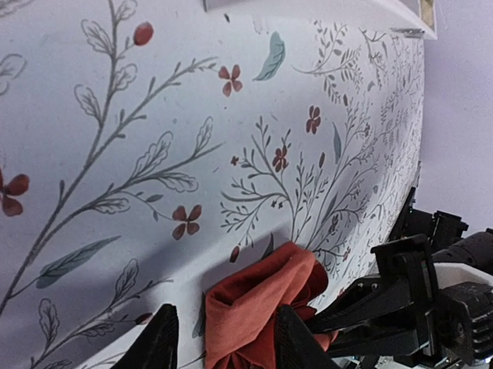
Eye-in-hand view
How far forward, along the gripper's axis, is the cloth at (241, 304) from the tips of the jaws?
About 1.6 centimetres.
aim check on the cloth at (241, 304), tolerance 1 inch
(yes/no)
Yes.
